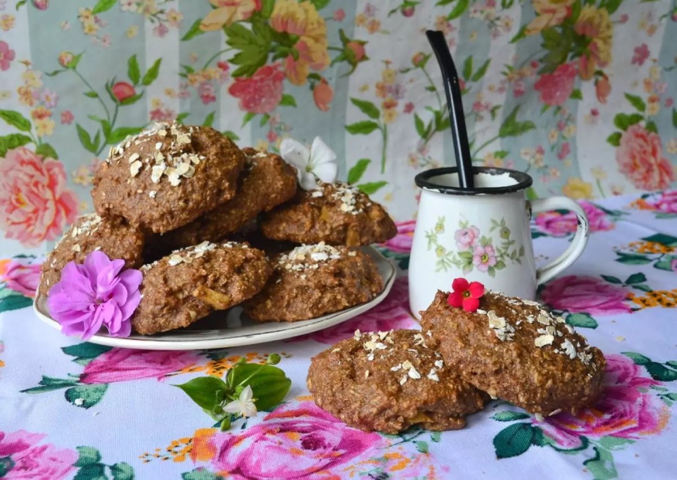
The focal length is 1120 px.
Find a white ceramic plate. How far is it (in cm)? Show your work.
Position in the image: (233, 323)
Edge pixels: (38, 317), (385, 296)
Apparent size = √((385 − 38)² + (317 − 296)²) = 348 px
Real size ≈ 19.4 cm
Depth = focal length × real size / apparent size = 1120 × 19.4 / 348 = 62.4 cm
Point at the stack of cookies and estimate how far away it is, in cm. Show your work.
Position in the image: (223, 232)
Edge pixels: (80, 218), (372, 261)
Apparent size = √((372 − 80)² + (261 − 218)²) = 295 px
Real size ≈ 17.0 cm
Depth = focal length × real size / apparent size = 1120 × 17.0 / 295 = 64.5 cm
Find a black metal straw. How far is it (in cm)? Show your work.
Position in the image: (453, 107)
Edge pixels: (439, 31), (470, 189)
Apparent size = √((470 − 439)² + (189 − 31)²) = 161 px
Real size ≈ 9.6 cm
Depth = focal length × real size / apparent size = 1120 × 9.6 / 161 = 66.8 cm
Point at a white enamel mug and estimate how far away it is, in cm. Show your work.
Position in the image: (482, 234)
Edge pixels: (413, 242), (586, 223)
Apparent size = √((586 − 413)² + (242 − 223)²) = 174 px
Real size ≈ 10.1 cm
Depth = focal length × real size / apparent size = 1120 × 10.1 / 174 = 65.0 cm
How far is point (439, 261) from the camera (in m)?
0.652
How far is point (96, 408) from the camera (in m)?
0.577
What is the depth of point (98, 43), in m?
0.875
